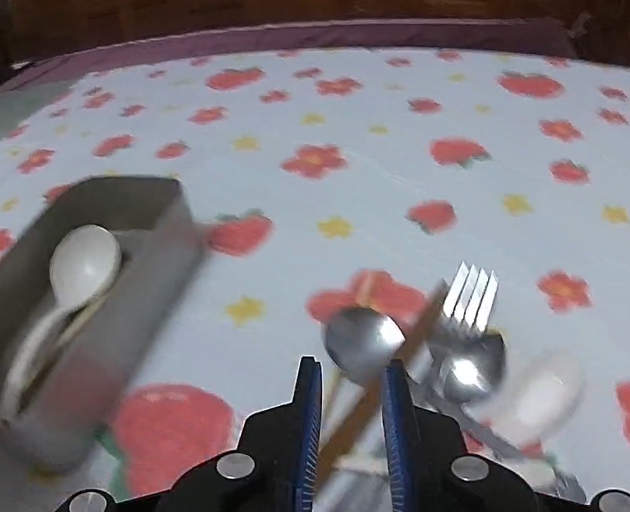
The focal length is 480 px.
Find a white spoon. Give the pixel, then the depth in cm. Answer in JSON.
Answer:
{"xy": [541, 394], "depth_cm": 21.2}

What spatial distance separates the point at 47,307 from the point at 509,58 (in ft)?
1.988

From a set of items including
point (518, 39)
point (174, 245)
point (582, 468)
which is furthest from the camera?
point (518, 39)

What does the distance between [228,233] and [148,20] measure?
138.6cm

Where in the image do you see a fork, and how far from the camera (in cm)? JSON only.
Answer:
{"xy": [472, 295], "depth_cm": 27.9}

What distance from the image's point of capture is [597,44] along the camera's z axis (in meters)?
0.745

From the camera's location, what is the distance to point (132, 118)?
577 mm

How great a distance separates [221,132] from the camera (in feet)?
1.632

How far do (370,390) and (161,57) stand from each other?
3.958ft

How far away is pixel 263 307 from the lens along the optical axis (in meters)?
0.298

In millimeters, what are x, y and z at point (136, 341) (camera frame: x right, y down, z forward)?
(-108, 51, 274)

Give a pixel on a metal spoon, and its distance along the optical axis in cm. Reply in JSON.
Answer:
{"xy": [362, 344], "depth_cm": 24.6}

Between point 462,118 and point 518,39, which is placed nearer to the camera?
point 462,118

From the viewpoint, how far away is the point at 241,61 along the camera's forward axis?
67.6 cm

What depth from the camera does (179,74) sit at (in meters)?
0.679

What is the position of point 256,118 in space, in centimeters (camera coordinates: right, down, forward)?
(-6.5, -14.9, 50.8)

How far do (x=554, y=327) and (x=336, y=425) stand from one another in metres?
0.136

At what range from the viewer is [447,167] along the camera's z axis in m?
0.386

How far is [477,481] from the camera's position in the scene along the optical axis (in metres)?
0.071

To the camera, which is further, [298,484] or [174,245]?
[174,245]
